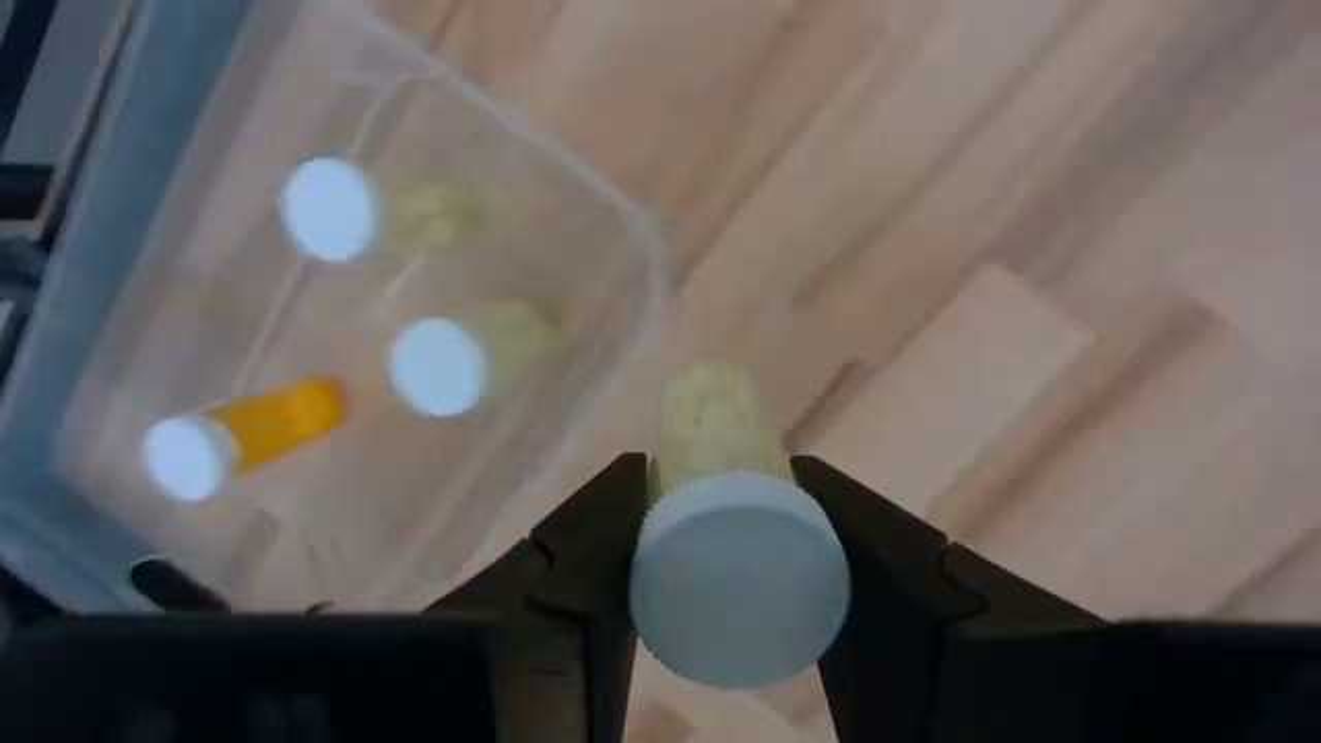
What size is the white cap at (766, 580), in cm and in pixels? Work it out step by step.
Actual size ≈ 2.5 cm
Edge pixels: (630, 580), (849, 580)
Apparent size = 849 − 630 = 219 px
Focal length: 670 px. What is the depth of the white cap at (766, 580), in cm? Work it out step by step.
Distance from the camera = focal length × actual size / apparent size = 670 × 2.5 / 219 = 7.6 cm
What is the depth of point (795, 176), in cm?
21.2
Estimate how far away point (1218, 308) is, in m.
0.201
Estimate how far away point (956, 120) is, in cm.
20.1
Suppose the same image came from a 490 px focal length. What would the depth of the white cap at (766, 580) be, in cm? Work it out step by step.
Distance from the camera = focal length × actual size / apparent size = 490 × 2.5 / 219 = 5.6 cm
